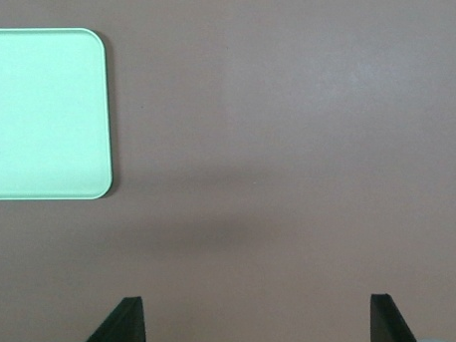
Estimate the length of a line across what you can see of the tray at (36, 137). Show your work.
True size ≈ 26.6 cm
Edge pixels: (36, 29), (36, 198)
Size in the image = 198 − 29 = 169 px
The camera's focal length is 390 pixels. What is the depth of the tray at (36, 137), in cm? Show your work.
Distance = focal length × true size / size in the image = 390 × 26.6 / 169 = 61.4 cm
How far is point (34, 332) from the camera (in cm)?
64.6
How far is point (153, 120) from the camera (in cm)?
60.7
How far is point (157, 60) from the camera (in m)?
0.597
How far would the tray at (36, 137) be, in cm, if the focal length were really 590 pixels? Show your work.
Distance = focal length × true size / size in the image = 590 × 26.6 / 169 = 92.9 cm
